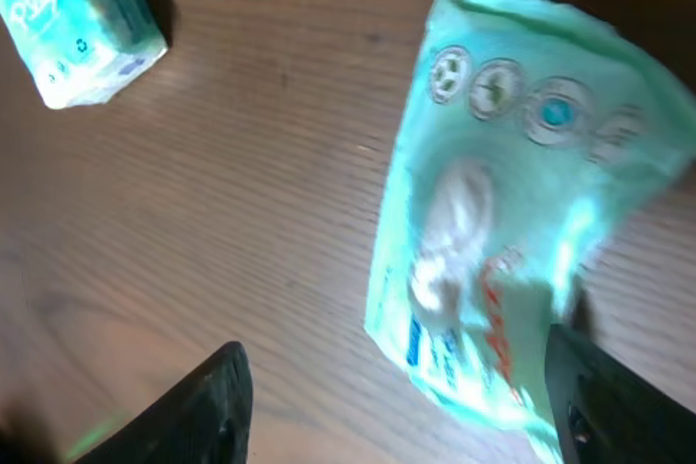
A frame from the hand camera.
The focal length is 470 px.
<question>If the photo were read like a map with north at the top, which of the teal tissue pack at <69, 2> or the mint-green plastic wipes pack at <556, 127> would be further south?</question>
<answer>the mint-green plastic wipes pack</answer>
<question>Suppose someone rolled the mint-green plastic wipes pack at <556, 127> directly at the teal tissue pack at <69, 2>. Would it head toward the right or left of the photo?</question>
<answer>left</answer>
<question>Moving from the mint-green plastic wipes pack at <556, 127> to the teal tissue pack at <69, 2>, does the horizontal pixel coordinate increase?</question>
<answer>no</answer>
